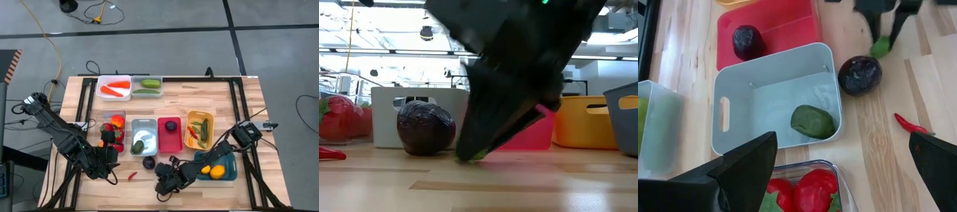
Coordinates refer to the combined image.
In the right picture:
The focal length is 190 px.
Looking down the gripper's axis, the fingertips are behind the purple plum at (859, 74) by 17.1 centimeters.
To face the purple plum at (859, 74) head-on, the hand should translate 3.7 centimeters to the right and 0.7 centimeters up.
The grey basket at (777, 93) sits 35.8 centimeters from the camera.
